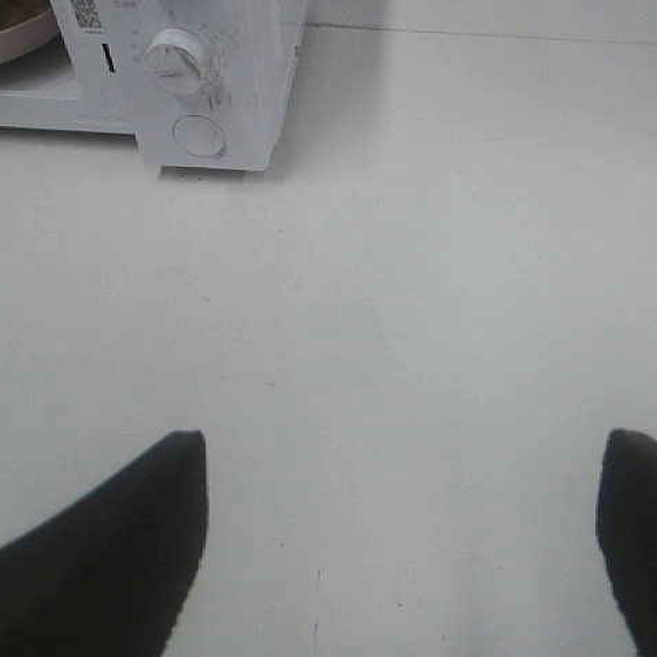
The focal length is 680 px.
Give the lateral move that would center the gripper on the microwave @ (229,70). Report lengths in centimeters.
Left by 10.8cm
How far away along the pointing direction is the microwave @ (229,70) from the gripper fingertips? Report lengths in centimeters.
37.7cm
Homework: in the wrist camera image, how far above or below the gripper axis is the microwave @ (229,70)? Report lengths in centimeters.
Up by 5.3cm
